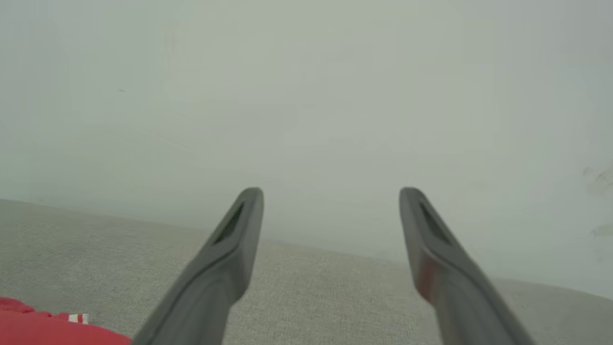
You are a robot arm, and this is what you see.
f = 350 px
Is point 63,298 nearer to the camera than point 462,189, or the other way round? Answer: Point 63,298.
What's the depth to point 241,124 (cm)? A rough figure will do. Answer: 61 centimetres.
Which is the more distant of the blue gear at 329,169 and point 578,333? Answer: I can't find the blue gear in this picture.
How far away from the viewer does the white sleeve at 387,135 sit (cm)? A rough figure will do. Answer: I can't spot any white sleeve.
Give a pixel on the pale wall, and its distance along the optical axis in cm. Answer: 328,55, 54 centimetres
